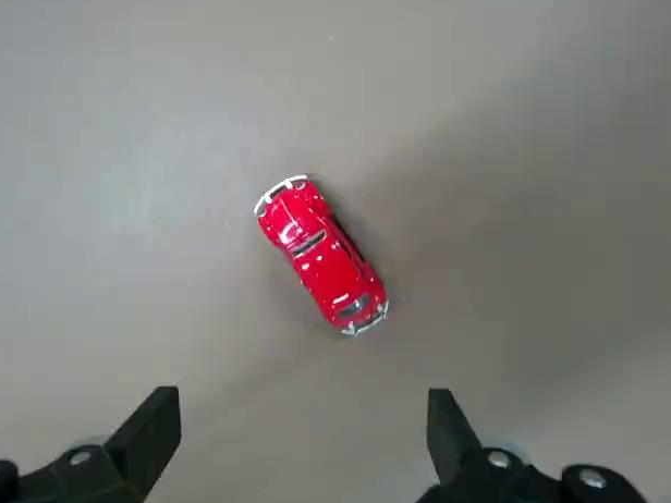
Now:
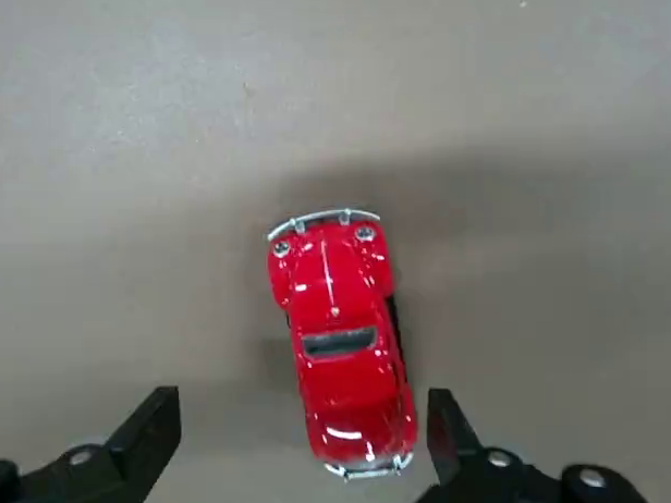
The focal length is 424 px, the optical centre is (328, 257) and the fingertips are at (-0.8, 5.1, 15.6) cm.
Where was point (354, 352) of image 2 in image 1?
[317, 244]
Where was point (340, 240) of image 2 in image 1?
[291, 196]
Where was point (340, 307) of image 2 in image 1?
[302, 227]
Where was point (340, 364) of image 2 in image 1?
[312, 252]
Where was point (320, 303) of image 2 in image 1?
[291, 230]
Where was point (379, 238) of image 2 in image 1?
[311, 187]
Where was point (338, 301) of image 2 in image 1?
[300, 225]
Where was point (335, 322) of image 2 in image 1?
[302, 235]
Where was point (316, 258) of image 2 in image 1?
[281, 210]
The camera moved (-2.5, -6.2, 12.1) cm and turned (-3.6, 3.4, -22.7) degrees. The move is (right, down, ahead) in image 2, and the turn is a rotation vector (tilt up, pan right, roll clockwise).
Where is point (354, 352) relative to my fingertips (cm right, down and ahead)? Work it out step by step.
Same point in image 1: (317, 244)
Lens distortion: small
With the camera's turn undone = (317, 244) rotated by (3.6, -3.4, 22.7) degrees = (303, 210)
Parallax in y = 210 - 352 = -142 px
Pixels from centre = 210 - 257 = -47 px
Depth = (focal length · move down - pixels from centre · move ahead) / parallax = (424 · (-6.2) - (-47) · 12.1) / (-142) = (-2628.8 - (-568.7)) / (-142) = -2060.1 / (-142) = 14.5 cm
Right of the camera = (x - centre x) · depth / focal length = (354 - 328) · 14.5 / 424 = 0.9 cm
Down from the camera = (y - centre y) · depth / focal length = (352 - 257) · 14.5 / 424 = 3.2 cm
From the fingertips = (right, down, depth) - fingertips = (0.9, 3.2, 14.5) - (-0.8, 5.1, 15.6) = (1.7, -1.9, -1.1) cm
Between the fingers? no
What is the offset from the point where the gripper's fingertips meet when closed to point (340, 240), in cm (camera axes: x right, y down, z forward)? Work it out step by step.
Same point in image 1: (291, 196)
Lens distortion: small
With the camera's turn undone = (291, 196) rotated by (3.6, -3.4, 22.7) degrees = (298, 154)
Parallax in y = 154 - 240 = -86 px
Pixels from centre = 154 - 257 = -103 px
Depth = (focal length · move down - pixels from centre · move ahead) / parallax = (424 · (-6.2) - (-103) · 12.1) / (-86) = (-2628.8 - (-1246.3)) / (-86) = -1382.5 / (-86) = 16.1 cm
Right of the camera = (x - centre x) · depth / focal length = (340 - 328) · 16.1 / 424 = 0.5 cm
Down from the camera = (y - centre y) · depth / focal length = (240 - 257) · 16.1 / 424 = -0.6 cm
From the fingertips = (right, down, depth) - fingertips = (0.5, -0.6, 16.1) - (-0.8, 5.1, 15.6) = (1.3, -5.7, 0.5) cm
Between the fingers? no
